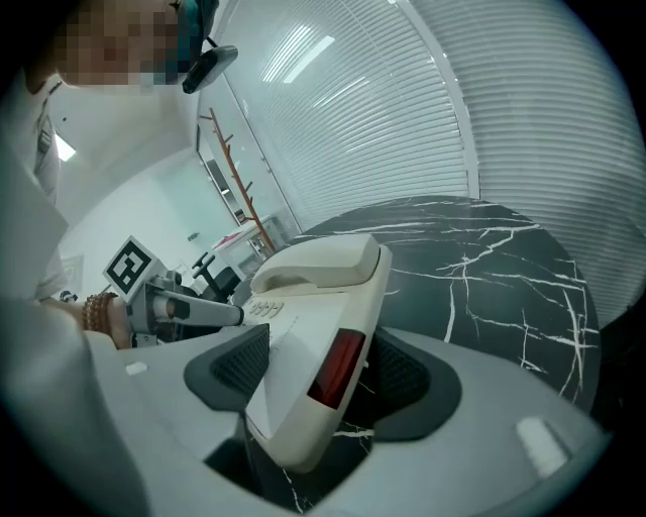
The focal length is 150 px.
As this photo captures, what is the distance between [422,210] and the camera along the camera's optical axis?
39.3cm

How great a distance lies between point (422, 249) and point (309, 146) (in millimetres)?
756

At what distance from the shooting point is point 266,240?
115.5 cm

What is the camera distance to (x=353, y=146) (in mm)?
571

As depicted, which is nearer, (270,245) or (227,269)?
(270,245)

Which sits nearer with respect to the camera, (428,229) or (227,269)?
(428,229)

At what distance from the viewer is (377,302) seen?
8.4 centimetres

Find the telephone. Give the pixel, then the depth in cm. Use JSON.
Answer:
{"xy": [313, 302], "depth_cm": 10.4}

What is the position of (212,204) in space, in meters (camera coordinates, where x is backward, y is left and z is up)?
(-2.336, 1.989, 0.916)

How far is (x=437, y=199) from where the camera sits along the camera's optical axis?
411 mm

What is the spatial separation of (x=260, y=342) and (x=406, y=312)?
7.28 inches

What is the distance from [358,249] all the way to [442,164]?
578mm

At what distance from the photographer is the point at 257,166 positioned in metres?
1.063

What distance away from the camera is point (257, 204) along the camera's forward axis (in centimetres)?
147.4

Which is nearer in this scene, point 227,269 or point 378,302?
point 378,302

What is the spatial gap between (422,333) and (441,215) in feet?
1.068

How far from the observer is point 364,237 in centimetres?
10.3

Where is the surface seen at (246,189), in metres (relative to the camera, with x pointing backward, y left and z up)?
(-1.011, 0.560, 0.487)
